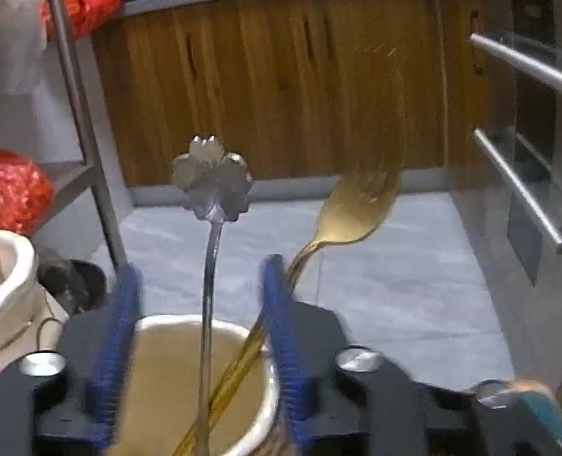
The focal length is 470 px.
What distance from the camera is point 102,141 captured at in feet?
5.246

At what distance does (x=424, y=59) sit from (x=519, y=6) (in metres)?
0.746

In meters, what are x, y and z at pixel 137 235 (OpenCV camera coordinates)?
(-0.505, 0.033, 1.603)

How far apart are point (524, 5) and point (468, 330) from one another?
69.3cm

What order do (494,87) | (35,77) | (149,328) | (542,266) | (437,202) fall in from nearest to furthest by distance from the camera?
1. (149,328)
2. (542,266)
3. (494,87)
4. (35,77)
5. (437,202)

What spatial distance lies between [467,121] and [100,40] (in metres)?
1.251

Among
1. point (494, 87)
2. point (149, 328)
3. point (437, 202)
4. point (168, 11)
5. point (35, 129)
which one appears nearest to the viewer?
point (149, 328)

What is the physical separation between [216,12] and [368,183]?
1441 millimetres

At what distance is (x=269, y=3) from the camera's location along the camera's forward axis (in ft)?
4.458

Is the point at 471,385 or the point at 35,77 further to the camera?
the point at 35,77

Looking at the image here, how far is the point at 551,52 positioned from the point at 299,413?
0.703 meters

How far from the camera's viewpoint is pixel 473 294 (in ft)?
3.641

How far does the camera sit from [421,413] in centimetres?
7.4

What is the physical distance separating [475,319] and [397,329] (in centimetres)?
19.2

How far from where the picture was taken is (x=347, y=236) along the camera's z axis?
0.140m

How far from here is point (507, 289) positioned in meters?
0.926

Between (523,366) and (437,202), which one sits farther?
(437,202)

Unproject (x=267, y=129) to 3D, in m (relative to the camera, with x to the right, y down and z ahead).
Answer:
(-0.043, -0.335, 1.572)

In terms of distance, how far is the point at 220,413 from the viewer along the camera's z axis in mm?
154

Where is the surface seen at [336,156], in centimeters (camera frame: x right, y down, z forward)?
(19.1, -24.0, 159.2)

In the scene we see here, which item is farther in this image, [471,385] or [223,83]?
[223,83]

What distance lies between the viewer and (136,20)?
1.428m

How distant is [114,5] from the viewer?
50.62 inches
